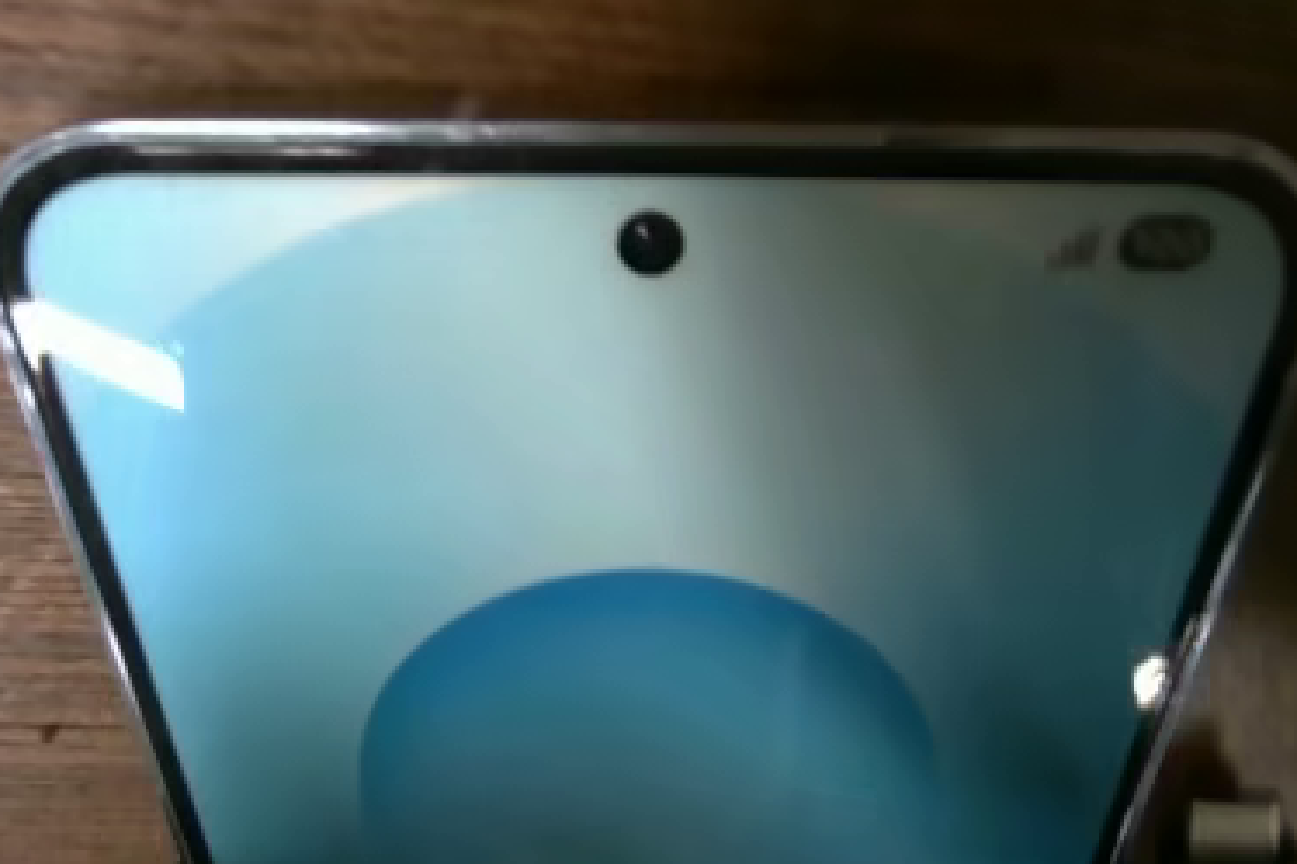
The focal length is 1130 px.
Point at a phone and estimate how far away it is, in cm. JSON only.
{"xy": [650, 470], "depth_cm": 6.3}
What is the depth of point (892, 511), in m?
0.07
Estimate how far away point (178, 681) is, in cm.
7.0
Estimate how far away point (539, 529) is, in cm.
6.4
